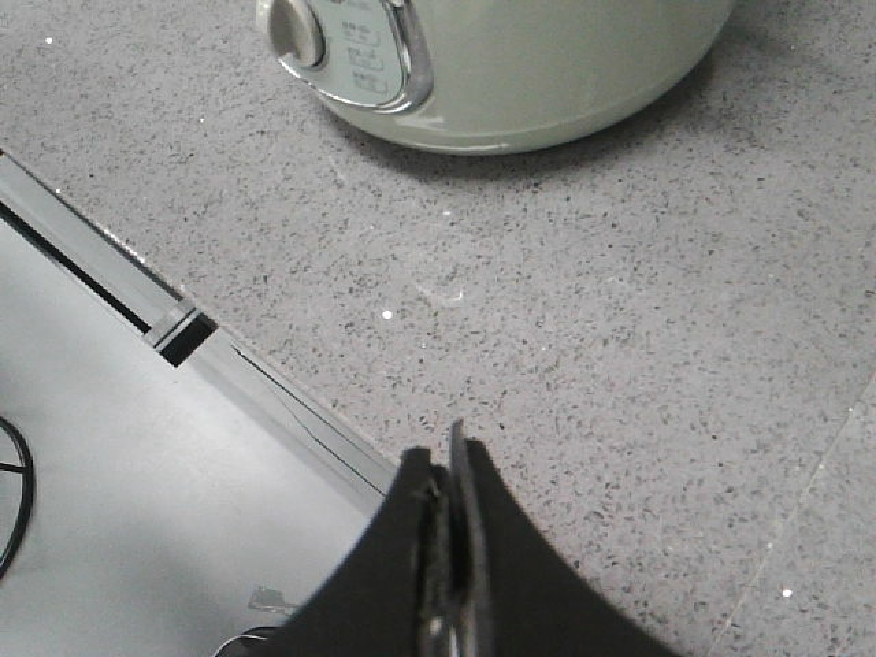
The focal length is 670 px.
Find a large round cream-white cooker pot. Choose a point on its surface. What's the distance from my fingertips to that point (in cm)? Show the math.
Where the fingertips would meet: at (450, 497), depth ≈ 11.7 cm
Large round cream-white cooker pot: at (448, 75), depth ≈ 28.9 cm
Forward = object depth - fingertip depth = 28.9 - 11.7 = 17.2 cm
Right of the fingertips ≈ 0.3 cm
Down from the fingertips ≈ -13.3 cm
Distance = √(forward² + right² + down²) = √(17.2² + 0.3² + (-13.3)²) = 21.7 cm
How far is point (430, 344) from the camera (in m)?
0.300
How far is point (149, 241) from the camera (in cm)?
35.6
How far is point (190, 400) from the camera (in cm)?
117.6
